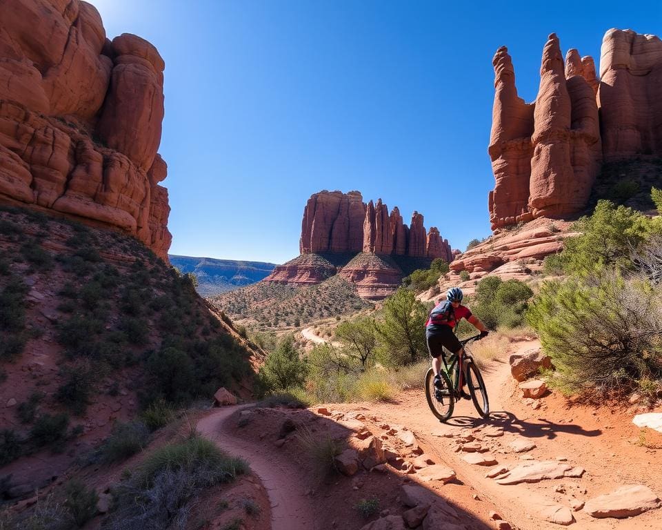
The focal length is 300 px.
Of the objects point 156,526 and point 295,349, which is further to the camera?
point 295,349

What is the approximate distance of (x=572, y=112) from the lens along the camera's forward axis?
3191cm

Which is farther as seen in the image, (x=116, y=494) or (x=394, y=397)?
(x=394, y=397)

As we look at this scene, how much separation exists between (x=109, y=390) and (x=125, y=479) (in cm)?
809

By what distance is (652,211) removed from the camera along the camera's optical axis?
2377 centimetres

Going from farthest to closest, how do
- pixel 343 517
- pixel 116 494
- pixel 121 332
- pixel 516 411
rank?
pixel 121 332
pixel 516 411
pixel 116 494
pixel 343 517

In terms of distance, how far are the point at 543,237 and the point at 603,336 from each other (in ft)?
85.6

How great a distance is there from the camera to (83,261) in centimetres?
1603

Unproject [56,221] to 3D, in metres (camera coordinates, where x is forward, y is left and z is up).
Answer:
(17.62, 15.87, 2.54)

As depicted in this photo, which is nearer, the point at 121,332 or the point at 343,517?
the point at 343,517

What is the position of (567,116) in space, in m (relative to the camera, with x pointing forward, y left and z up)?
(30.08, -23.41, 14.62)

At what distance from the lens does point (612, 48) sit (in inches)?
1328

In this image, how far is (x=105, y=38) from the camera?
25.1 metres

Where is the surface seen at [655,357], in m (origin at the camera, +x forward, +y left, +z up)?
(4.35, -4.64, -1.32)

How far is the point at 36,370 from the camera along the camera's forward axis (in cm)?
1010

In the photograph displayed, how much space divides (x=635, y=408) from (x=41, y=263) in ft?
66.2

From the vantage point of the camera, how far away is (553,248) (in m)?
24.5

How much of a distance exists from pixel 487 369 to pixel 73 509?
8706 mm

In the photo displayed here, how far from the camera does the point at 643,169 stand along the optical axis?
29.5 meters

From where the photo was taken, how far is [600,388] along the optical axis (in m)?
4.61

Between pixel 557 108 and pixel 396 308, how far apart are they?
31921 millimetres

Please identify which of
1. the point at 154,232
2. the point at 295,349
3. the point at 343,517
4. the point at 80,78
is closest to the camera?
the point at 343,517

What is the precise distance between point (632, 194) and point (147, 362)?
38.2 metres
